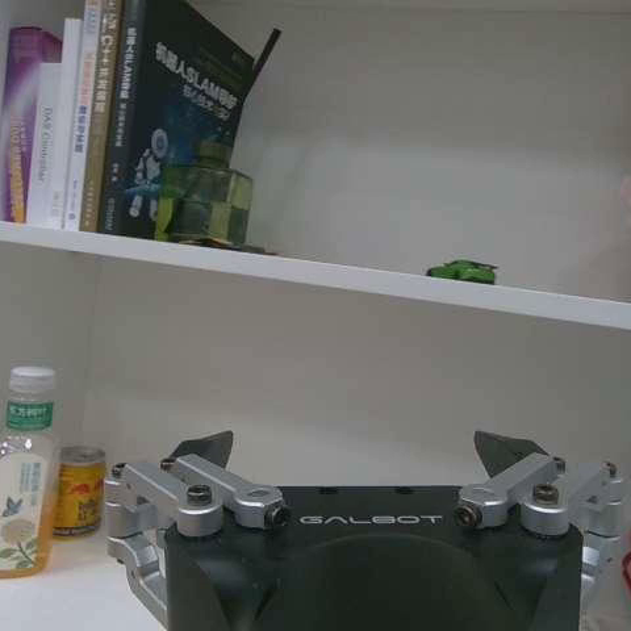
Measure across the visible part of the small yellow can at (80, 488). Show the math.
True size ≈ 9.9 cm
Edges: (76, 536), (84, 447)
Size in the image = √((84 − 76)² + (536 − 447)²) = 89 px
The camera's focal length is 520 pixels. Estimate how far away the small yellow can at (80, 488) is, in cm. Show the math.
Depth = focal length × true size ÷ size in the image = 520 × 9.9 ÷ 89 = 57.8 cm
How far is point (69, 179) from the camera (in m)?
0.52
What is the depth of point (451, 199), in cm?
61.2
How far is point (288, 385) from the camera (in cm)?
67.1
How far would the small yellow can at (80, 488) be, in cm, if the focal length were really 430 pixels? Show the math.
Depth = focal length × true size ÷ size in the image = 430 × 9.9 ÷ 89 = 47.8 cm
